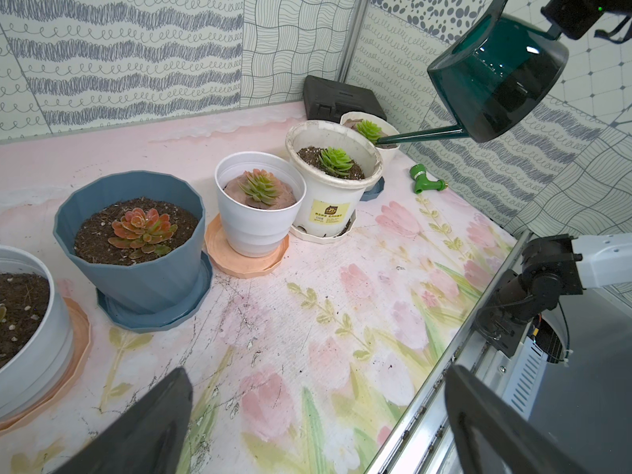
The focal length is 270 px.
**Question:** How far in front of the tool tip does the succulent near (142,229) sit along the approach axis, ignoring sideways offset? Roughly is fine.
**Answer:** Around 20 cm forward.

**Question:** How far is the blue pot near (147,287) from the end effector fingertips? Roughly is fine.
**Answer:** The fingertips are 26 cm from the blue pot near (147,287).

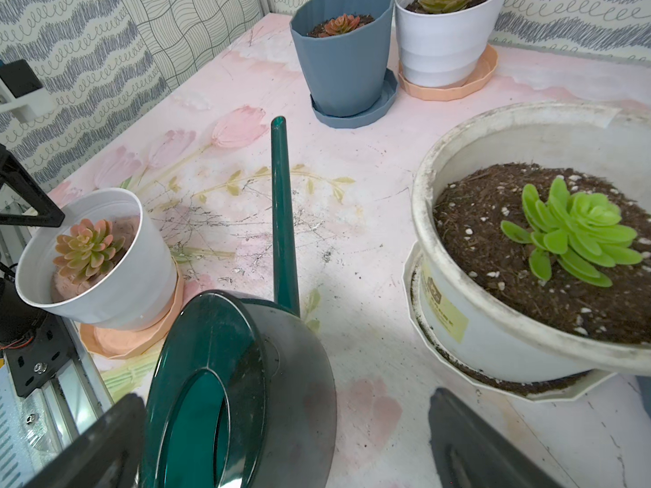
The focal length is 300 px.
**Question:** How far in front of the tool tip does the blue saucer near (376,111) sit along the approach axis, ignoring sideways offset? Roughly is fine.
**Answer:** Around 41 cm forward.

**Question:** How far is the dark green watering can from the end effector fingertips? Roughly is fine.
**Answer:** The fingertips are 7 cm from the dark green watering can.

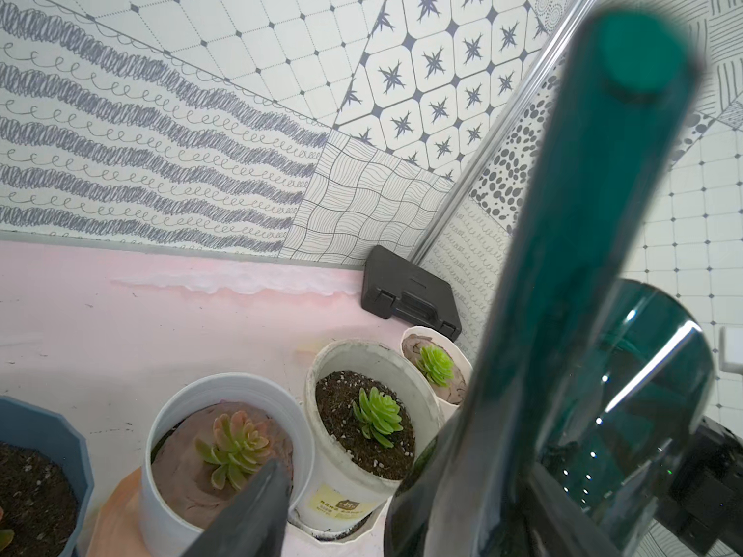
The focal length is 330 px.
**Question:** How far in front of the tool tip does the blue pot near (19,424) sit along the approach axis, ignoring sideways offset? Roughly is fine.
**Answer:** Around 9 cm forward.

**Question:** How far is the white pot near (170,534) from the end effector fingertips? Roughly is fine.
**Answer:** The fingertips are 23 cm from the white pot near (170,534).

